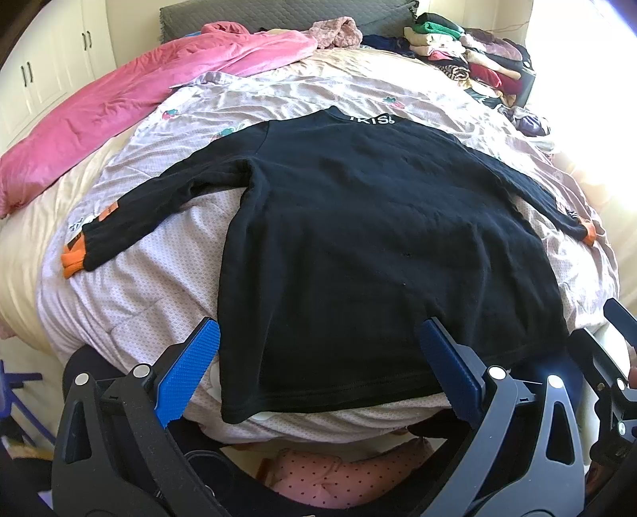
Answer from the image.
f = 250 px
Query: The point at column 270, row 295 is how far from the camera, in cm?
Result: Approximately 20.7 centimetres
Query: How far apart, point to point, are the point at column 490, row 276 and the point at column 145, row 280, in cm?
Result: Approximately 37.5 centimetres
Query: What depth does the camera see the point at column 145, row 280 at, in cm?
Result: Approximately 20.9 centimetres
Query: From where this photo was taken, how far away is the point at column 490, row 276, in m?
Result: Approximately 0.227 metres
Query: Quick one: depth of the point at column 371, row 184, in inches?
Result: Approximately 11.7 inches
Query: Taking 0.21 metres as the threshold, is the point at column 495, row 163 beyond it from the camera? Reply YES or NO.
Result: YES
